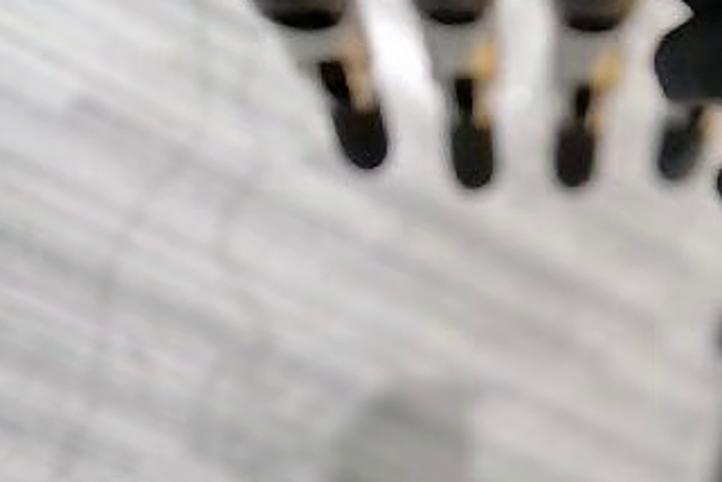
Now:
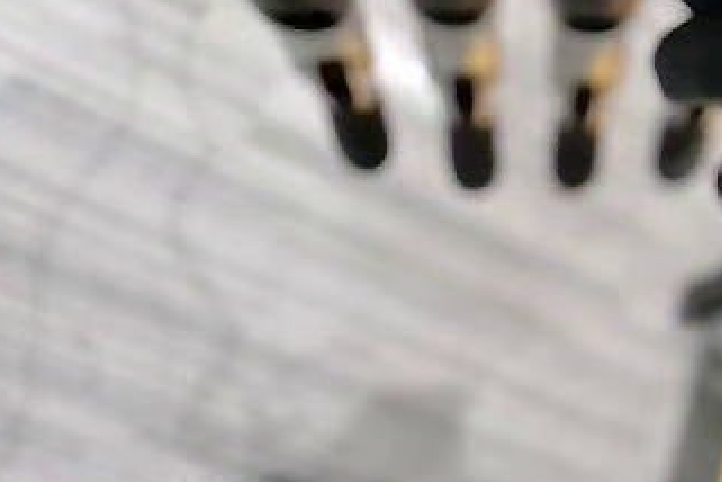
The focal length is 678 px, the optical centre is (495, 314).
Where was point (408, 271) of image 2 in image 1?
[452, 293]
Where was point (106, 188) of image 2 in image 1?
[164, 206]
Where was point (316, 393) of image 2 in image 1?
[360, 412]
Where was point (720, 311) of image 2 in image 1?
out of view
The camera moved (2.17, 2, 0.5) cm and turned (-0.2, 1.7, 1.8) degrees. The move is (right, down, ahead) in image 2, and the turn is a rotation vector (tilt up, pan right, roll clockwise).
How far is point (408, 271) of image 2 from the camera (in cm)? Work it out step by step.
Same point in image 1: (452, 293)
Lens distortion: small
With the camera's turn undone = (452, 293) rotated by (0.2, -1.7, -1.8) degrees = (431, 292)
Disparity in x = 431 - 408 = 23 px
Pixels from centre = 431 - 495 = -64 px
Depth = (focal length × move right - pixels from centre × move ahead) / disparity = (678 × 2.17 - (-64) × 0.5) / 23 = (1471.26 - (-32)) / 23 = 1503.26 / 23 = 65.4 cm
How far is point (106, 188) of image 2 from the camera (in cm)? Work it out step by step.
Same point in image 1: (164, 206)
Lens distortion: small
With the camera's turn undone = (164, 206) rotated by (0.2, -1.7, -1.8) degrees = (135, 213)
Disparity in x = 135 - 106 = 29 px
Pixels from centre = 135 - 495 = -360 px
Depth = (focal length × move right - pixels from centre × move ahead) / disparity = (678 × 2.17 - (-360) × 0.5) / 29 = (1471.26 - (-180)) / 29 = 1651.26 / 29 = 56.9 cm
